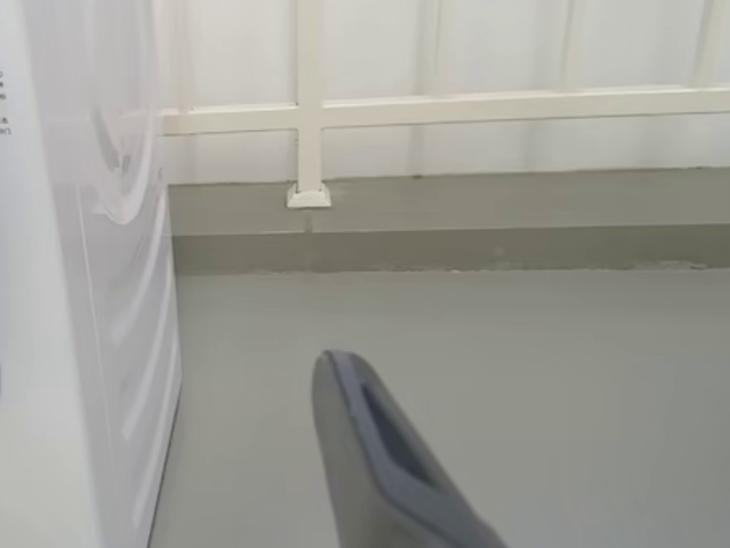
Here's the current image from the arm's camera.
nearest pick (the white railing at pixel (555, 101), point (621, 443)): Point (621, 443)
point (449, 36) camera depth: 1199 millimeters
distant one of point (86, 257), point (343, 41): Point (343, 41)
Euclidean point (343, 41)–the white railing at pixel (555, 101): 301 millimeters
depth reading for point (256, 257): 1183 millimeters
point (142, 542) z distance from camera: 658 millimeters
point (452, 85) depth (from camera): 1233 millimeters
